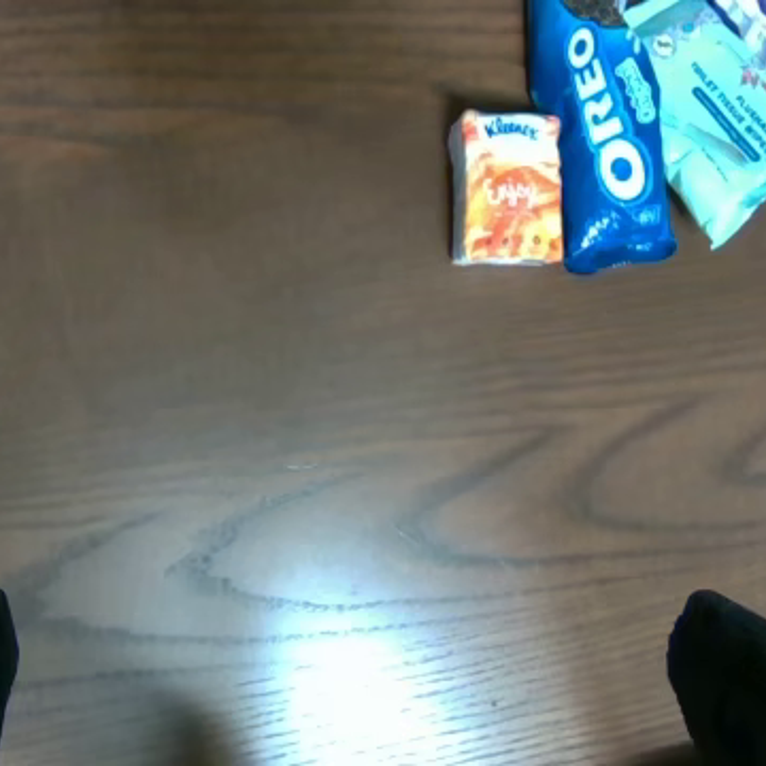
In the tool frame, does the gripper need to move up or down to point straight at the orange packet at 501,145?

To aim directly at the orange packet at 501,145, the end effector must shift, in its own frame, up.

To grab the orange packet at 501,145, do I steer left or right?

Right, no doubt.

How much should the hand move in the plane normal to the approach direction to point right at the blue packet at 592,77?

The alignment correction needed for the blue packet at 592,77 in gripper coordinates is 12.5 cm to the right and 5.9 cm up.

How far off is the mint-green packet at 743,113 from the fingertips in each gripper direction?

Estimate: 20.4 cm to the right, 4.3 cm up and 30.1 cm forward.

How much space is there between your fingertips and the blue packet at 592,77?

About 33.2 cm straight-line.

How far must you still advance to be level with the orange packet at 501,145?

28.0 cm more.

